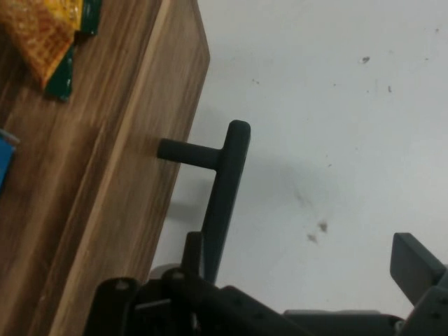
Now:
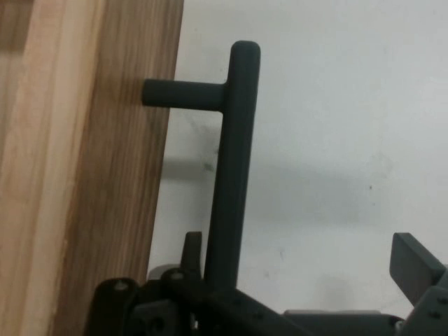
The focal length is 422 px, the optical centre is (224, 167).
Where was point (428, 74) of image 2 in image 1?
out of view
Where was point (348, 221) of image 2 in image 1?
hidden
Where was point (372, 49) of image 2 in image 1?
out of view
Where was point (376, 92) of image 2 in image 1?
out of view
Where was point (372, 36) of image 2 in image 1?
out of view
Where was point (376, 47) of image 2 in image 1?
out of view
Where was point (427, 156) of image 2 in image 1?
out of view
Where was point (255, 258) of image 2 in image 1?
hidden
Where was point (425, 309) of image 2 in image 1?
on the gripper
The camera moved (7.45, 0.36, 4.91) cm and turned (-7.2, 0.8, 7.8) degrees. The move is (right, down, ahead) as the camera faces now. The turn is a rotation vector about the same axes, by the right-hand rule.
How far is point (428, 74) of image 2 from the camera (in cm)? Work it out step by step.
Same point in image 1: out of view, so can't triangulate
Depth by eye ~ 26.5 cm
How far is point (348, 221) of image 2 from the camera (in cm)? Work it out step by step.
Same point in image 1: hidden, so can't triangulate
Depth by eye ~ 25.6 cm
